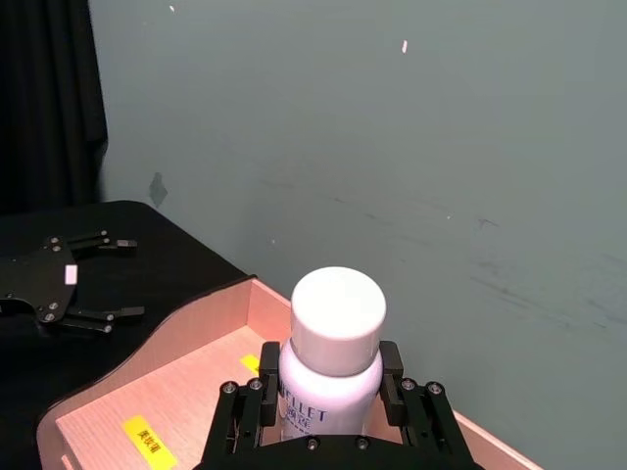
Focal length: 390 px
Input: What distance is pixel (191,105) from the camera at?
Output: 64.5 cm
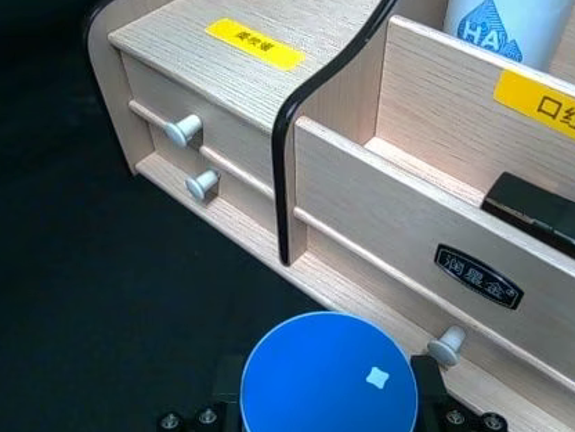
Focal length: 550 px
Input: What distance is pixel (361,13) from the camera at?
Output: 25.2 cm
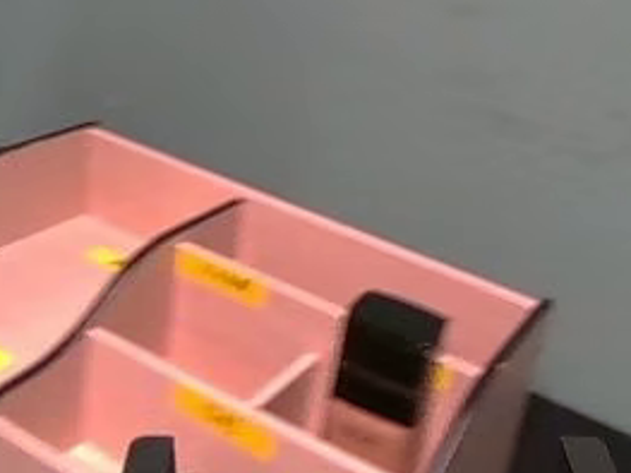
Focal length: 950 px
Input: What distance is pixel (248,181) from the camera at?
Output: 69.5 cm
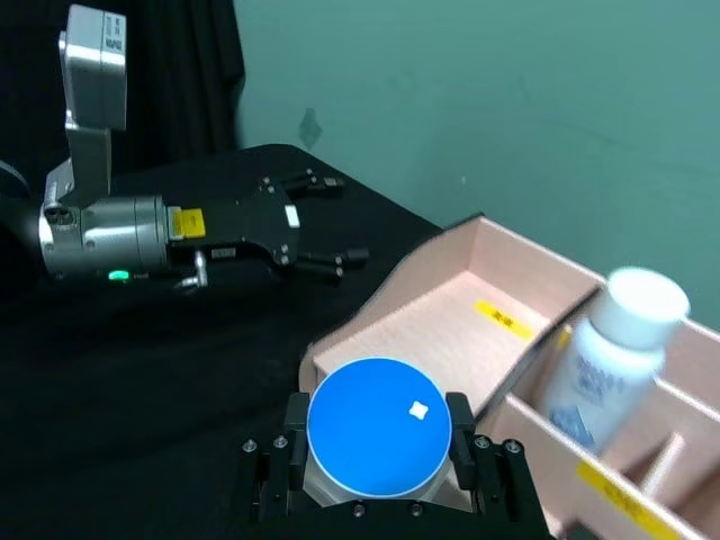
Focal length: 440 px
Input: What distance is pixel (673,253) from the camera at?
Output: 41.2 cm
